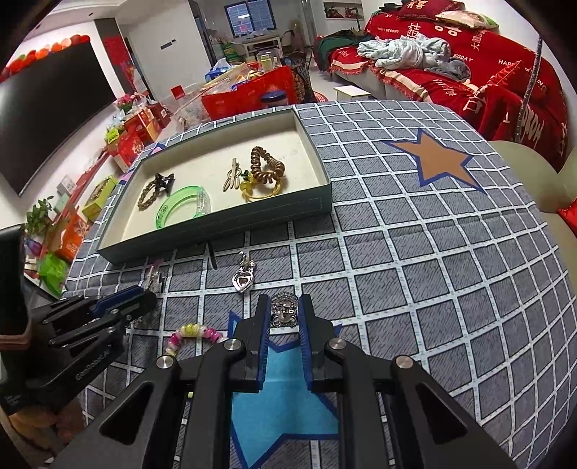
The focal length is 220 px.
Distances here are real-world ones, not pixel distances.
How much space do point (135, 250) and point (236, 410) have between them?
0.656ft

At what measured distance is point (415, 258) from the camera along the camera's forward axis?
167 mm

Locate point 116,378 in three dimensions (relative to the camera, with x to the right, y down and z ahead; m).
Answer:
(-0.170, 0.135, 0.148)

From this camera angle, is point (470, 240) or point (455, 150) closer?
point (470, 240)

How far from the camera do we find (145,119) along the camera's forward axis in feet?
6.121

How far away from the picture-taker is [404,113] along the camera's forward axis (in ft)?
1.054

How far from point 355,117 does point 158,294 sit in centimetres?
40.0

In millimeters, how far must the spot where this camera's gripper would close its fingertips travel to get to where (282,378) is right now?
58

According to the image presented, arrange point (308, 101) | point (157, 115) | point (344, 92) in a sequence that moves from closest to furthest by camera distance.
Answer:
point (308, 101)
point (344, 92)
point (157, 115)

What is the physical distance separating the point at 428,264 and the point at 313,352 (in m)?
0.148

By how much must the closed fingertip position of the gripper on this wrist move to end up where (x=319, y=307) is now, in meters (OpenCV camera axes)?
(0.027, 0.010, 0.033)

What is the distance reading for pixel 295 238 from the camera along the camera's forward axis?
0.665ft

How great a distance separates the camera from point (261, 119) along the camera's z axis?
0.315m

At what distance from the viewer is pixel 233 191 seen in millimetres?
256

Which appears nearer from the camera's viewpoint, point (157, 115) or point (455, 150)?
point (455, 150)

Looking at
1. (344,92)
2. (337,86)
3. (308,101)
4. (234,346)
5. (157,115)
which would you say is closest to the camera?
(234,346)

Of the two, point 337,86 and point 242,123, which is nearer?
point 242,123

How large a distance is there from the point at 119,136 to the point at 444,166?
8.812ft

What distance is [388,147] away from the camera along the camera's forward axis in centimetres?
26.1

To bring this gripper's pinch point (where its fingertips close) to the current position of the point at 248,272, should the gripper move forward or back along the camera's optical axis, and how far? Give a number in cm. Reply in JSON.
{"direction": "forward", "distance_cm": 5.9}

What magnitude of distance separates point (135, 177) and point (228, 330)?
0.320 m

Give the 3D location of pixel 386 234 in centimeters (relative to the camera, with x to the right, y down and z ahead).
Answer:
(9.5, -1.1, 18.6)

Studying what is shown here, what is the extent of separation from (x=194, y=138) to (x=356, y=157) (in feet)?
0.860

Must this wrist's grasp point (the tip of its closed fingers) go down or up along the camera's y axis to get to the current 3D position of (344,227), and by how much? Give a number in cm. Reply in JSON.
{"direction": "up", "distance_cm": 5.4}

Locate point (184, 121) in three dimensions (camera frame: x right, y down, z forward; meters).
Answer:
(-0.387, -0.492, 0.712)

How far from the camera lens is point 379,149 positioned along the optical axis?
260 mm

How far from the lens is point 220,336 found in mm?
157
